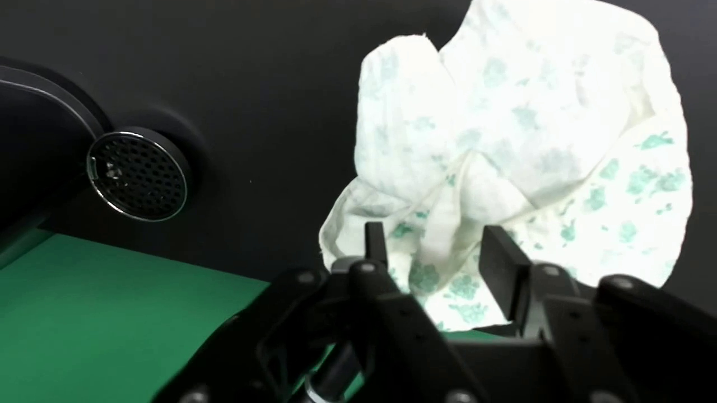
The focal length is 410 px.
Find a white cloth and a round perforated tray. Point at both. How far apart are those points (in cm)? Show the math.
White cloth: at (520, 129), depth ≈ 17.7 cm
Round perforated tray: at (139, 174), depth ≈ 36.3 cm
Gap in the image plane ≈ 26.4 cm
Depth gap = 36.3 - 17.7 = 18.6 cm
Distance = √(gap in the image plane² + depth gap²) = √(26.4² + 18.6²) = 32.3 cm
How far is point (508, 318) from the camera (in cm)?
14.1
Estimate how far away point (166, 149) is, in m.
0.347
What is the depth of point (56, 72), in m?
0.354
